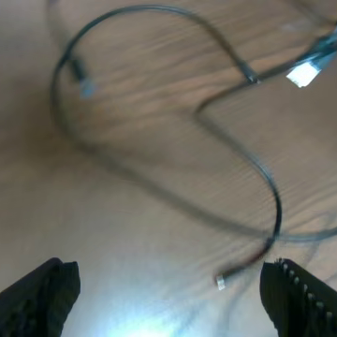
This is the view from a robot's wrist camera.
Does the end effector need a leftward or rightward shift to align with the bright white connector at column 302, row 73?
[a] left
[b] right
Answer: b
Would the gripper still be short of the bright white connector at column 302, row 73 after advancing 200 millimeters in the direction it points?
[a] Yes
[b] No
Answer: a
